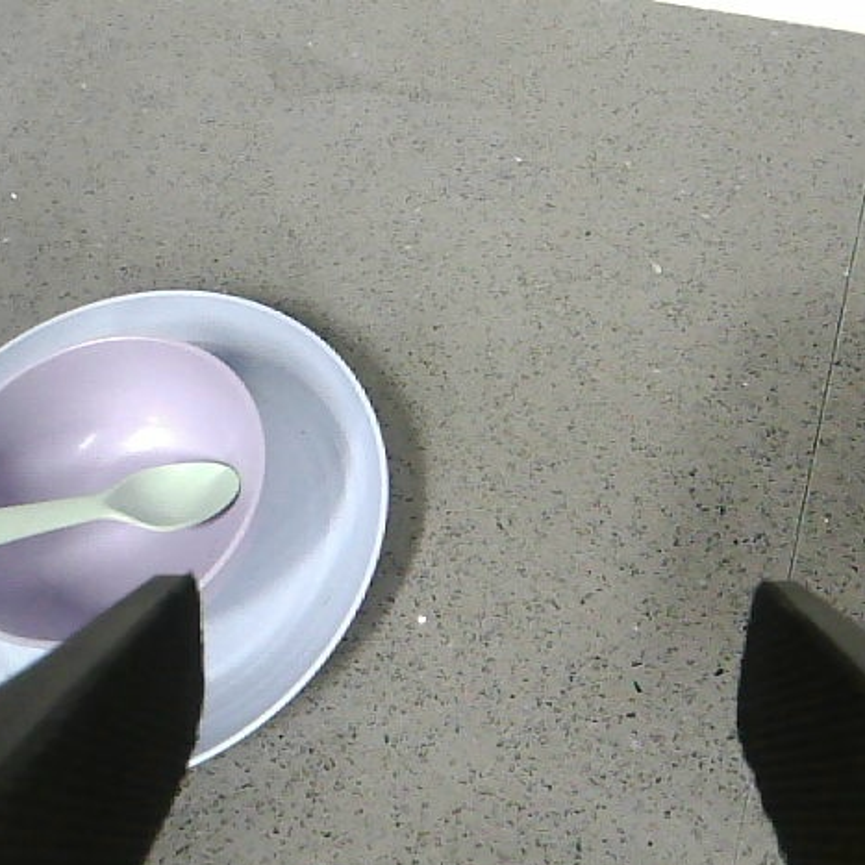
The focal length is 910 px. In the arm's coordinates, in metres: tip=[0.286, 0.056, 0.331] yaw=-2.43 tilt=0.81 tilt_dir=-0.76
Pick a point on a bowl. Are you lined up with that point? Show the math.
Bowl: pixel (108, 408)
Going straight down, the gripper lands at: (532, 778)
Gap right in the picture ≈ -0.196 m
Gap up in the picture ≈ 0.160 m
Picture right, in the arm's axes = (cos(yaw), sin(yaw)) = (cos(-2.43), sin(-2.43)) = (-0.757, -0.653)
Picture up, in the arm's axes = (-sin(yaw), cos(yaw)) = (0.653, -0.757)
Move = gap right × picture right + gap up × picture up = -0.196 × (-0.757, -0.653) + 0.160 × (0.653, -0.757) = (0.253, 0.007) m
Goal = tip + move = (0.286, 0.056) + (0.253, 0.007) = (0.539, 0.063) m
Length of the move = √(0.253² + 0.007²) = 0.253 m
Lined up (within 0.02 m)? 0.253 ≥ 0.02, so no
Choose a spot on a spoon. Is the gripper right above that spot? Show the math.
Spoon: pixel (175, 495)
Going straight down, the gripper lands at: (532, 778)
Gap right in the picture ≈ -0.157 m
Gap up in the picture ≈ 0.116 m
Picture right, in the arm's axes = (cos(yaw), sin(yaw)) = (cos(-2.43), sin(-2.43)) = (-0.757, -0.653)
Picture up, in the arm's axes = (-sin(yaw), cos(yaw)) = (0.653, -0.757)
Move = gap right × picture right + gap up × picture up = -0.157 × (-0.757, -0.653) + 0.116 × (0.653, -0.757) = (0.195, 0.015) m
Goal = tip + move = (0.286, 0.056) + (0.195, 0.015) = (0.481, 0.071) m
Length of the move = √(0.195² + 0.015²) = 0.196 m
Lined up (within 0.02 m)? 0.196 ≥ 0.02, so no
